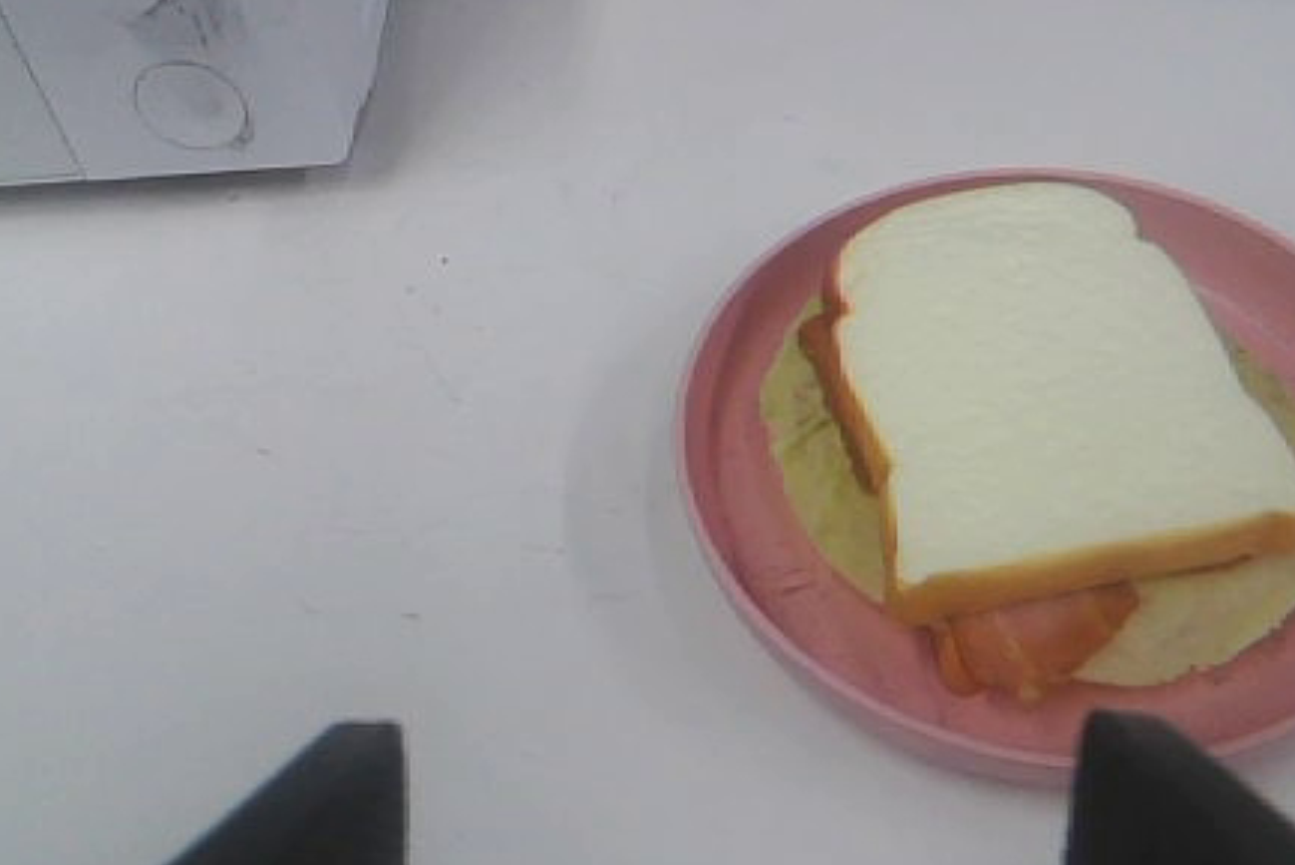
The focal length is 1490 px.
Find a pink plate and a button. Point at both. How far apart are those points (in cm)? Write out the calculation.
Pink plate: pixel (1269, 297), depth ≈ 45.6 cm
Button: pixel (186, 103), depth ≈ 49.8 cm
Difference in the image plane ≈ 35.0 cm
Depth difference = 49.8 - 45.6 = 4.2 cm
Straight-line distance = sqrt(difference in the image plane^2 + depth difference^2) = sqrt(35.0^2 + 4.2^2) = 35.3 cm
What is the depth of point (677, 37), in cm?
59.1
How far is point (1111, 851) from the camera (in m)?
0.110
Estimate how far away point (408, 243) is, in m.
0.521
